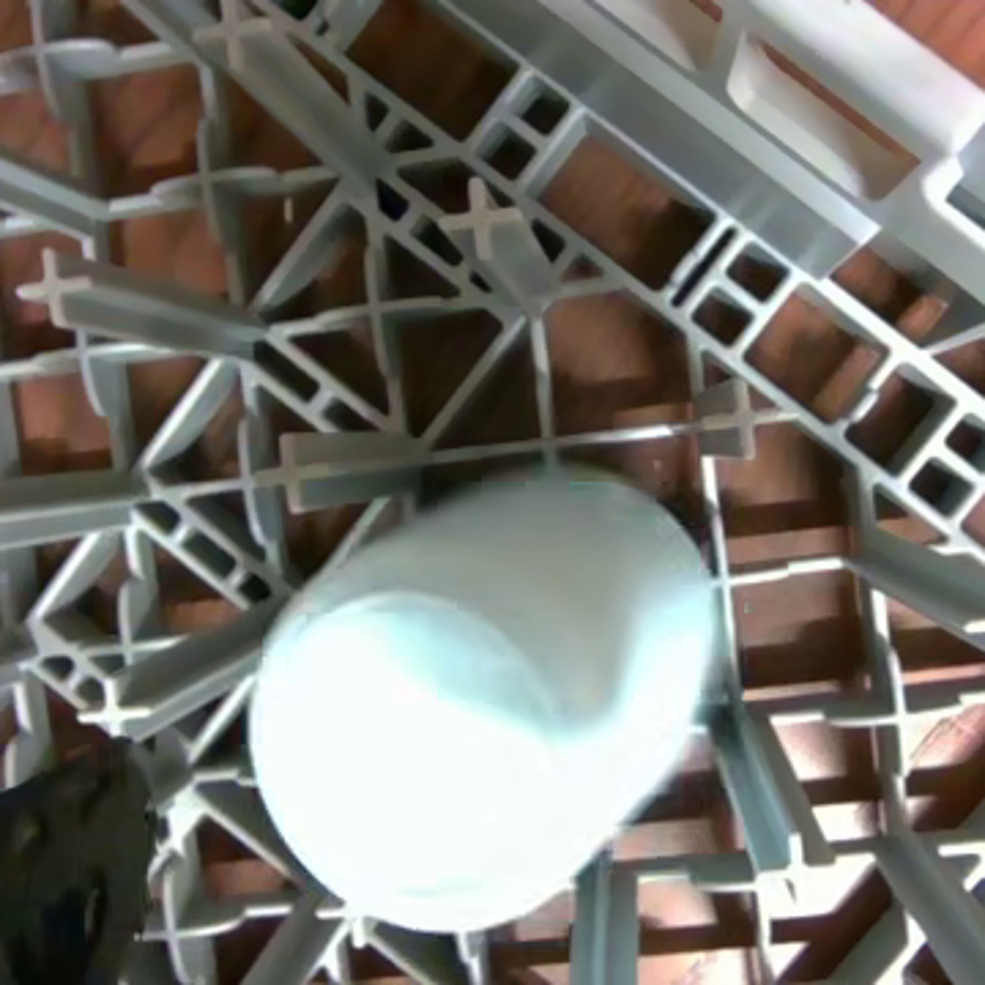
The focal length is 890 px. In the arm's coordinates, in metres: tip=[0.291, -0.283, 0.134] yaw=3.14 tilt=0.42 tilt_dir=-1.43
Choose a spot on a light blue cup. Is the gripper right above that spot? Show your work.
Light blue cup: pixel (488, 696)
Where the gripper would land: (572, 739)
Offset right in the image ≈ -0.012 m
Offset up in the image ≈ 0.006 m
Image right, in the arm's axes = (cos(yaw), sin(yaw)) = (cos(3.14), sin(3.14)) = (-1.000, 0.002)
Image up, in the arm's axes = (-sin(yaw), cos(yaw)) = (-0.002, -1.000)
Move = offset right × image right + offset up × image up = -0.012 × (-1.000, 0.002) + 0.006 × (-0.002, -1.000) = (0.012, -0.006) m
Target = tip + move = (0.291, -0.283) + (0.012, -0.006) = (0.303, -0.289) m
Distance to move = √(0.012² + (-0.006)²) = 0.013 m
Lined up (within 0.02 m)? 0.013 < 0.02, so yes
